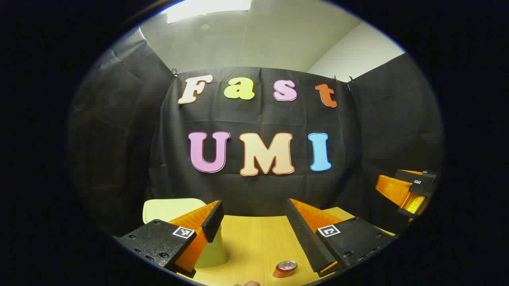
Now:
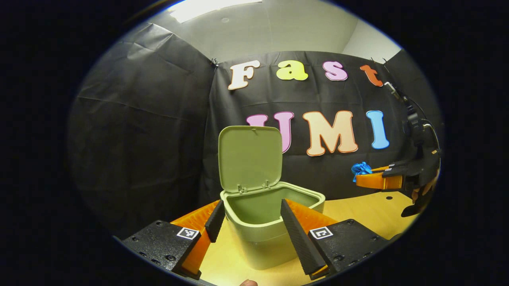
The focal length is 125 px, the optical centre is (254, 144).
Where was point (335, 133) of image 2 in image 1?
[270, 155]
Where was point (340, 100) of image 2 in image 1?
[282, 121]
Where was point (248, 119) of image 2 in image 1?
[189, 135]
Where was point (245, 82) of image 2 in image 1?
[194, 98]
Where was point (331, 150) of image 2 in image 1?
[265, 171]
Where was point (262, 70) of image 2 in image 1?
[212, 86]
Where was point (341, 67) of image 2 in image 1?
[293, 87]
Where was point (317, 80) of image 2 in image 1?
[263, 100]
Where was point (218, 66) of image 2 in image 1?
[176, 76]
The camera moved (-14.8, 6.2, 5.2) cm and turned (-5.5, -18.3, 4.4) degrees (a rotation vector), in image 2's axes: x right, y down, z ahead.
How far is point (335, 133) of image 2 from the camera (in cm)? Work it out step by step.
In image 1: (270, 155)
Lens distortion: too large to triangulate
Depth by eye ≈ 63.5 cm
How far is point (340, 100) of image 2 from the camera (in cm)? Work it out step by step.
In image 1: (282, 121)
Lens distortion: too large to triangulate
Depth by eye ≈ 61.8 cm
